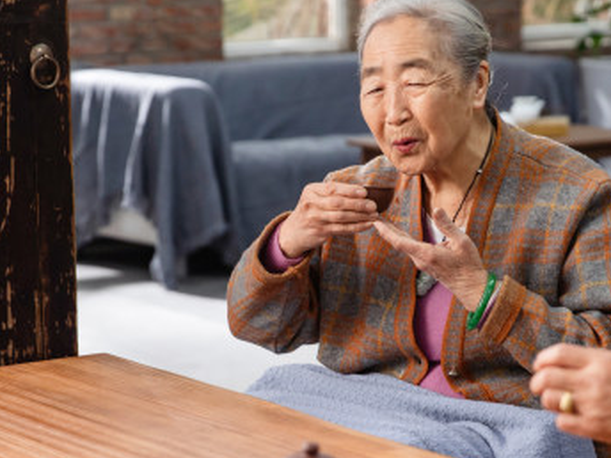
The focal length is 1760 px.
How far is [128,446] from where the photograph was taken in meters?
2.13

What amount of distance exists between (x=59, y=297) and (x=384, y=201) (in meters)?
0.91

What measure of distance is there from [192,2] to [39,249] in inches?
210

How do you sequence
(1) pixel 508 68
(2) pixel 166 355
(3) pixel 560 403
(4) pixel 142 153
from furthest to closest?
1. (1) pixel 508 68
2. (4) pixel 142 153
3. (2) pixel 166 355
4. (3) pixel 560 403

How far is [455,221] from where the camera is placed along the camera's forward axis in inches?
109

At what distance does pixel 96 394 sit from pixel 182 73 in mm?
5799

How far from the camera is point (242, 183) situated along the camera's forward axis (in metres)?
7.40

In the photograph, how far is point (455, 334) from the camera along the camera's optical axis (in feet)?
8.68

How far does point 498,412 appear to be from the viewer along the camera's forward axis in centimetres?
246

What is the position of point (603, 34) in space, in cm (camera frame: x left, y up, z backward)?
(-156, 102, -924)

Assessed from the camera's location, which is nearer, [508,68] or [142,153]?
[142,153]

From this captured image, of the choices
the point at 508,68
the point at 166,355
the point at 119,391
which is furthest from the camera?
the point at 508,68

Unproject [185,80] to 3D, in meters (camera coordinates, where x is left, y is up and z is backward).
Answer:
(0.49, 0.61, -7.23)

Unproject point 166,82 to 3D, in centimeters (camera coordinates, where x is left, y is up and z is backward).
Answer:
(57, 59, -716)

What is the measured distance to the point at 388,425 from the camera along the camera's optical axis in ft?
8.10

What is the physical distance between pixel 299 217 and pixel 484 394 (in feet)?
1.28

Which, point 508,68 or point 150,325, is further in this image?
point 508,68

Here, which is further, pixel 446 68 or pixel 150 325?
pixel 150 325

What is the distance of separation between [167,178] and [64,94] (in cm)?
377

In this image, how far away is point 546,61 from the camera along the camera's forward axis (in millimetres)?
8737

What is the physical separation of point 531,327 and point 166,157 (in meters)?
4.66

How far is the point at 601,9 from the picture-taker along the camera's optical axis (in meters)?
9.35

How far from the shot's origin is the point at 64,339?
3.36 meters
